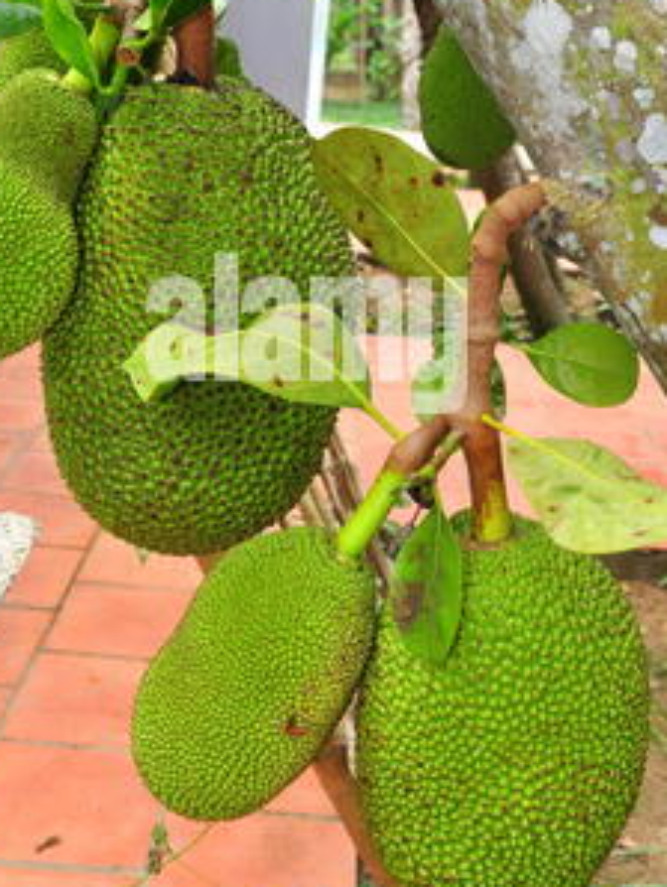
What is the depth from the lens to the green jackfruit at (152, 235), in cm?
47.8
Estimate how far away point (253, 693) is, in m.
0.453
